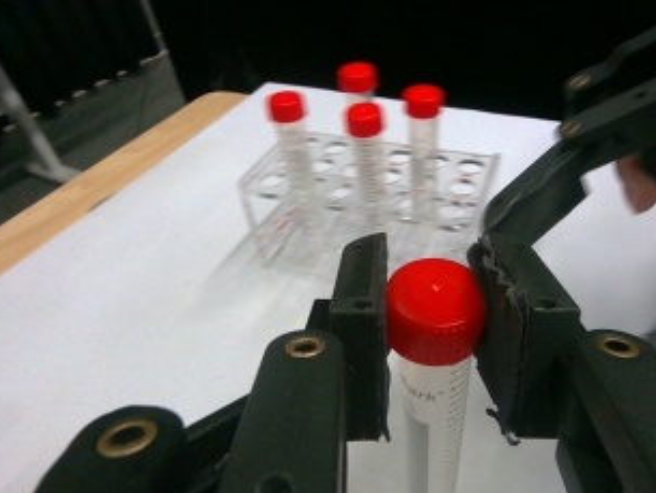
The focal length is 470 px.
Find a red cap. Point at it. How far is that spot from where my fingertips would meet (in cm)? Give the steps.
Where the fingertips would meet: at (429, 289), depth ≈ 11.4 cm
Red cap: at (435, 302), depth ≈ 8.5 cm
Forward = object depth - fingertip depth = 8.5 - 11.4 = -2.9 cm
Right of the fingertips ≈ -0.1 cm
Down from the fingertips ≈ 0.0 cm
Straight-line distance = √(forward² + right² + down²) = √((-2.9)² + (-0.1)² + 0.0²) = 2.9 cm
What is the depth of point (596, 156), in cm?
16.0
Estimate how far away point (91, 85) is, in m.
2.065
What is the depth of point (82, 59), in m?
2.003
